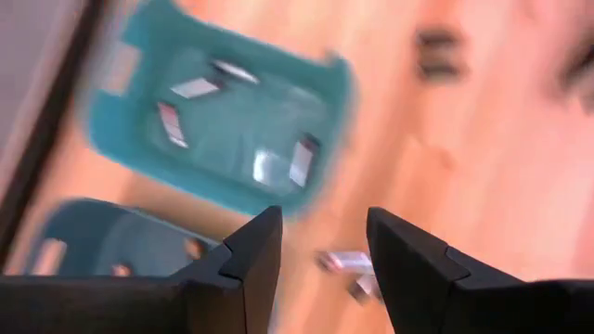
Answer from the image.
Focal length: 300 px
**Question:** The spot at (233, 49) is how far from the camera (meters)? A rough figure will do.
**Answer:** About 0.29 m.

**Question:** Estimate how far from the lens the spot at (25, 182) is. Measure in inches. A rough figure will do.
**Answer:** 12 in from the camera.

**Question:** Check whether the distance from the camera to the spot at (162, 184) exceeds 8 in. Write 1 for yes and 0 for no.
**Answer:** 1

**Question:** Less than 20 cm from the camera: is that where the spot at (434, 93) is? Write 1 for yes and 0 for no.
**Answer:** 0

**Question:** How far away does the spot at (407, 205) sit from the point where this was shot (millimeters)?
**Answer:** 297 mm, roughly.

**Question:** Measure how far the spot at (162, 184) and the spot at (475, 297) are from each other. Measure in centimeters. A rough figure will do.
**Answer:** About 31 cm.

